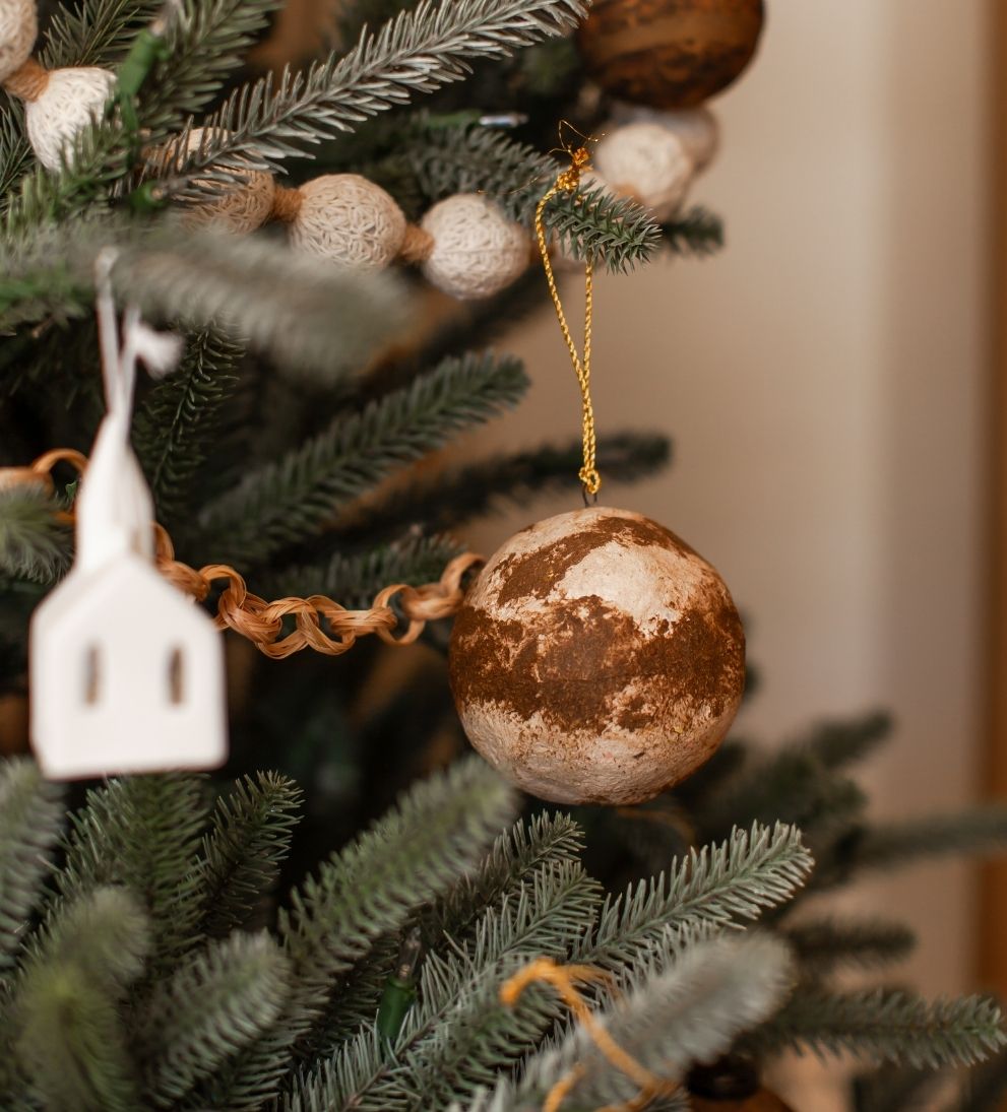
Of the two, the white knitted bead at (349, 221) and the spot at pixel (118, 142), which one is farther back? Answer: the white knitted bead at (349, 221)
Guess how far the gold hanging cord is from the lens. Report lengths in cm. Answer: 46.5 centimetres
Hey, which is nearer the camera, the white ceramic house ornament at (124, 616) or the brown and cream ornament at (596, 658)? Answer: the white ceramic house ornament
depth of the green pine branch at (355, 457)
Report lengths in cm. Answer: 50.4 centimetres
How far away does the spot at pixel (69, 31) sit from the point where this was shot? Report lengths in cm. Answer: 44.0 centimetres
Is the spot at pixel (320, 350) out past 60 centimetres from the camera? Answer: no
